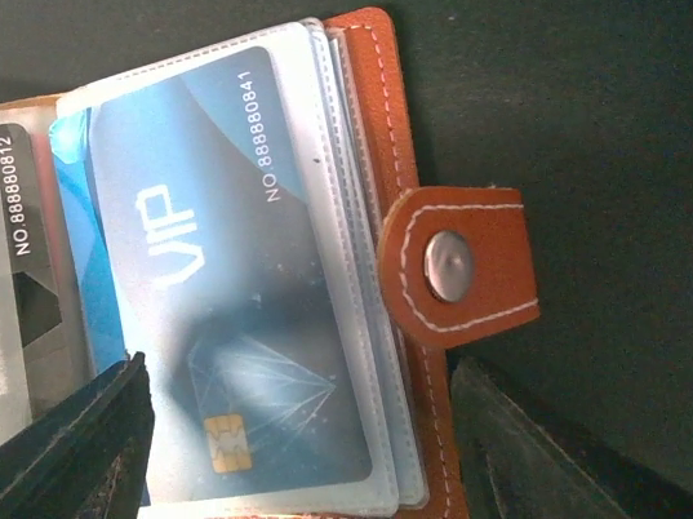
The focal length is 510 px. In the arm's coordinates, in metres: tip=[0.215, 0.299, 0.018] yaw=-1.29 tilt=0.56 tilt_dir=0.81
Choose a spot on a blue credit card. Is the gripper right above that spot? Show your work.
Blue credit card: pixel (227, 287)
Where the gripper would land: (301, 386)
Gap right in the picture: about -0.013 m
Gap up in the picture: about 0.018 m
Picture right, in the arm's axes = (cos(yaw), sin(yaw)) = (cos(-1.29), sin(-1.29)) = (0.277, -0.961)
Picture up, in the arm's axes = (-sin(yaw), cos(yaw)) = (0.961, 0.277)
Move = gap right * picture right + gap up * picture up = -0.013 * (0.277, -0.961) + 0.018 * (0.961, 0.277) = (0.014, 0.017) m
Target = tip + move = (0.215, 0.299) + (0.014, 0.017) = (0.229, 0.316) m
Distance to move = sqrt(0.014^2 + 0.017^2) = 0.022 m
Lined up (within 0.02 m)? 0.022 >= 0.02, so no
